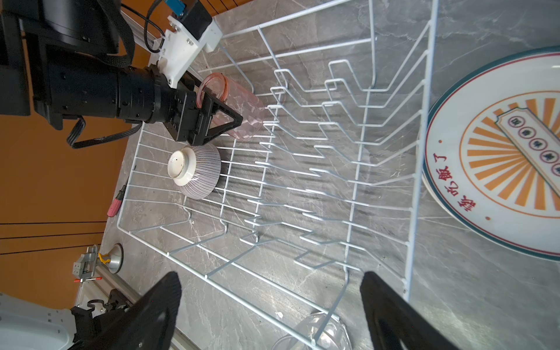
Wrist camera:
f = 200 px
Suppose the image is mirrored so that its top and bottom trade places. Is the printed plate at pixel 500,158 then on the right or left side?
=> right
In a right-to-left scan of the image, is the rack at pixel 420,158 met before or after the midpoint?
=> before
